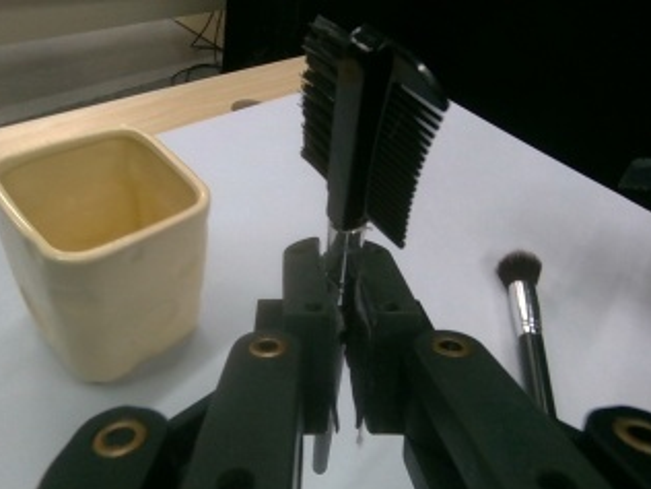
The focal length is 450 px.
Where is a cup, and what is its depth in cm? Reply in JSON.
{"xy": [99, 201], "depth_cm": 25.4}
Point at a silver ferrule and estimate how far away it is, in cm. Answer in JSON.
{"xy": [522, 289], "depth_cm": 35.2}
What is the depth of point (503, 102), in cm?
101.4
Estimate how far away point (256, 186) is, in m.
0.40
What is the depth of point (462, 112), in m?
0.59
